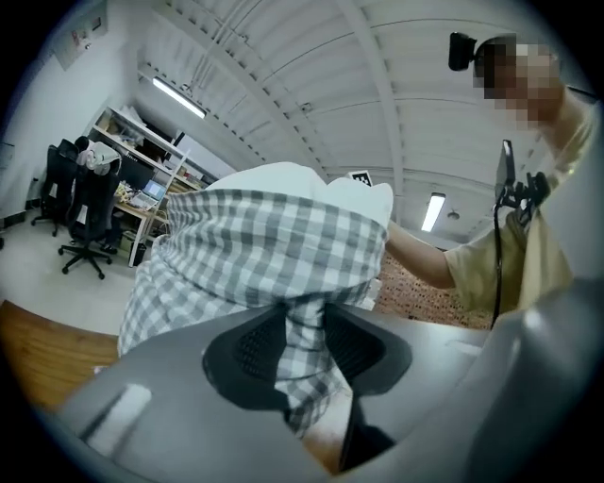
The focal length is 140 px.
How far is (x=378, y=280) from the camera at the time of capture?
2751 millimetres

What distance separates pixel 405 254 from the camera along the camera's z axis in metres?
0.317
